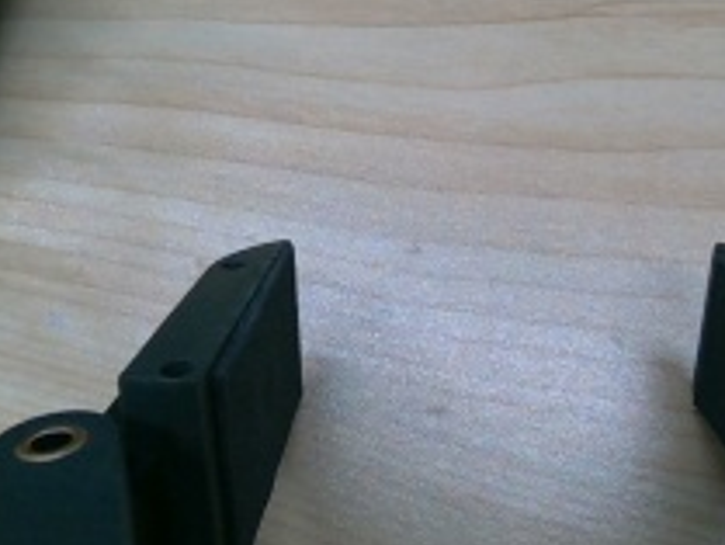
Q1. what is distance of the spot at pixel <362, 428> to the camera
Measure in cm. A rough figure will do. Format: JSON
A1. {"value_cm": 10}

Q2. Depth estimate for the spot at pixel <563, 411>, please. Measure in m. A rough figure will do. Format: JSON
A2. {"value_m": 0.10}

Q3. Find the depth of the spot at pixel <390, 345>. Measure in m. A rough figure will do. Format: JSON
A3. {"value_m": 0.11}

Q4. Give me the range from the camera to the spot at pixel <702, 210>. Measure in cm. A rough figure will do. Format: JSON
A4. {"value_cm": 12}

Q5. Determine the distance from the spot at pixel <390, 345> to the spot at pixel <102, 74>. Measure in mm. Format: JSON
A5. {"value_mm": 75}

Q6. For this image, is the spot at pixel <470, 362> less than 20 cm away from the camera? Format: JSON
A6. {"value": true}

